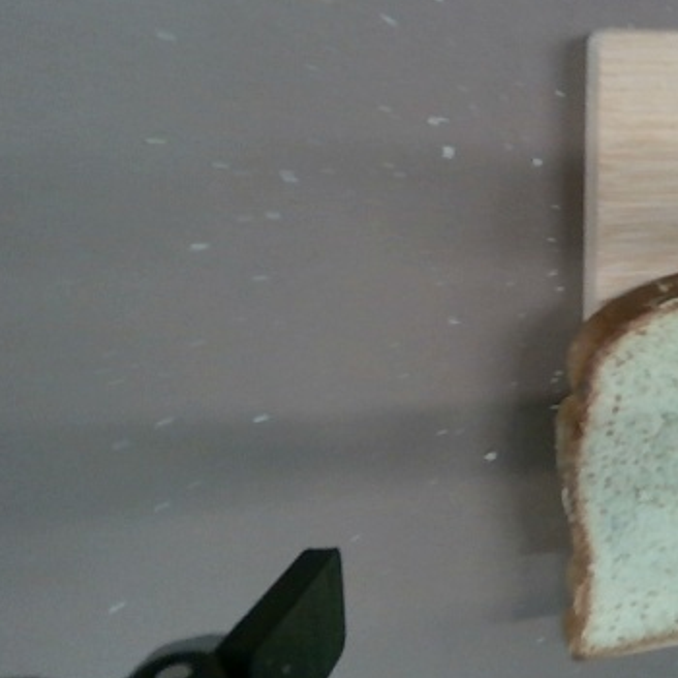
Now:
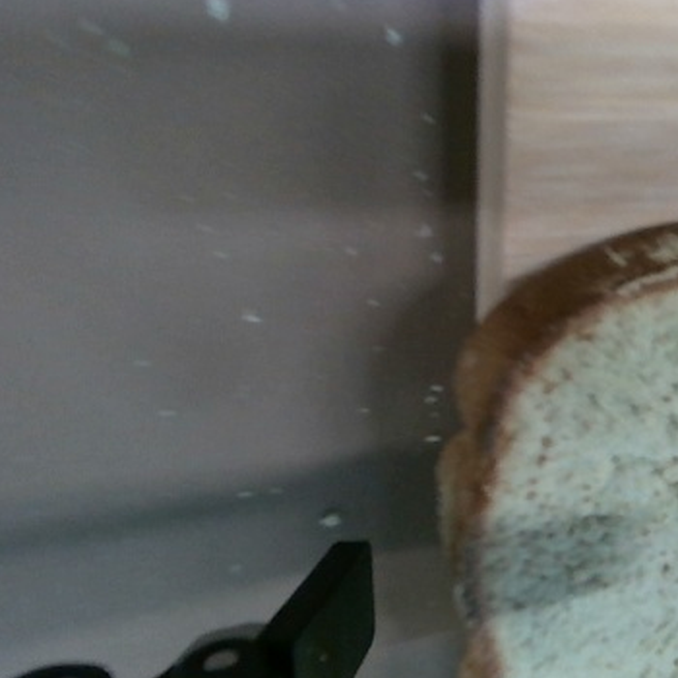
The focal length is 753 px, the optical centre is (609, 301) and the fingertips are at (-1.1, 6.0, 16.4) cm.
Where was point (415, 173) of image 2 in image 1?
[548, 238]
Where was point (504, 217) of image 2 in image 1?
[596, 264]
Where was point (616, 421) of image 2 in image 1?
[663, 389]
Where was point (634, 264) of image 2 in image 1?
[672, 290]
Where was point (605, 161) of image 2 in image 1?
[658, 230]
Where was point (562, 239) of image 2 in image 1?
[633, 277]
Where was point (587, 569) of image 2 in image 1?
[648, 491]
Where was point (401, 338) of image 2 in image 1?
[538, 338]
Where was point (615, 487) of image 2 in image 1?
[664, 434]
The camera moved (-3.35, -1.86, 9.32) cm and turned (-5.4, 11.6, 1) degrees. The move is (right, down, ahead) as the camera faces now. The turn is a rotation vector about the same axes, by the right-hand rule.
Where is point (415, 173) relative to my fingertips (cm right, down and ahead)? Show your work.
Match in image 1: (548, 238)
Lens distortion: small
Corrected for the turn = (548, 238) rotated by (5.4, -11.6, -1) degrees = (386, 164)
Parallax in x = 386 - 415 = -29 px
Pixels from centre = 386 - 609 = -223 px
Depth = (focal length * move right - pixels from centre * move ahead) / parallax = (753 * (-3.35) - (-223) * 9.32) / (-29) = (-2522.55 - (-2078.36)) / (-29) = -444.19 / (-29) = 15.3 cm
Right of the camera = (x - centre x) * depth / focal length = (415 - 609) * 15.3 / 753 = -3.9 cm
Down from the camera = (y - centre y) * depth / focal length = (173 - 301) * 15.3 / 753 = -2.6 cm
From the fingertips = (right, down, depth) - fingertips = (-3.9, -2.6, 15.3) - (-1.1, 6.0, 16.4) = (-2.8, -8.6, -1.1) cm
Between the fingers? no
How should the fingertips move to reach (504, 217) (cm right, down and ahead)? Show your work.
Match in image 1: (596, 264)
Lens distortion: small
Corrected for the turn = (596, 264) rotated by (5.4, -11.6, -1) degrees = (439, 192)
Parallax in x = 439 - 504 = -65 px
Pixels from centre = 439 - 609 = -170 px
Depth = (focal length * move right - pixels from centre * move ahead) / parallax = (753 * (-3.35) - (-170) * 9.32) / (-65) = (-2522.55 - (-1584.4)) / (-65) = -938.15 / (-65) = 14.4 cm
Right of the camera = (x - centre x) * depth / focal length = (504 - 609) * 14.4 / 753 = -2.0 cm
Down from the camera = (y - centre y) * depth / focal length = (217 - 301) * 14.4 / 753 = -1.6 cm
From the fingertips = (right, down, depth) - fingertips = (-2.0, -1.6, 14.4) - (-1.1, 6.0, 16.4) = (-0.9, -7.6, -2.0) cm
Between the fingers? no
